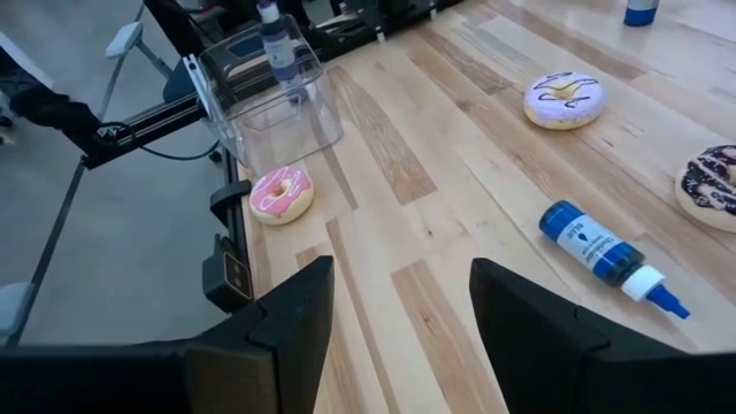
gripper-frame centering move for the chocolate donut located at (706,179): Right: 0.270 metres; down: 0.029 metres.
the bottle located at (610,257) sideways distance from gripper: Right: 0.176 metres.
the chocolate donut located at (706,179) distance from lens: 0.306 metres.
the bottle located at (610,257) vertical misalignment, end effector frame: Down: 0.079 metres.
